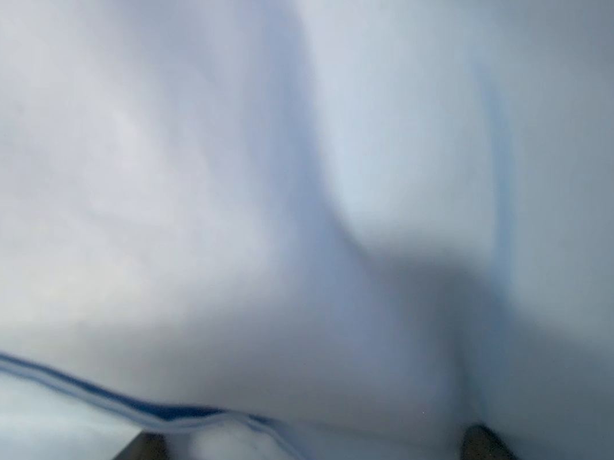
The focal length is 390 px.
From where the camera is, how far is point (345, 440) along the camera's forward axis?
0.318 ft

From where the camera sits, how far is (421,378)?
3.61 inches

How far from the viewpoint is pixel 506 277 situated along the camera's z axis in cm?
8.7

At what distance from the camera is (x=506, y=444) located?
3.59 inches

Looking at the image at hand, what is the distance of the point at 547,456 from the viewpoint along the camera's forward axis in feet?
0.294

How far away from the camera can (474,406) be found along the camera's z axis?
9.2 cm

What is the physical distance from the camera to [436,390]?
9.2 cm

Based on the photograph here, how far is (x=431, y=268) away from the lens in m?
0.089

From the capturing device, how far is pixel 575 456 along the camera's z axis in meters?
0.089
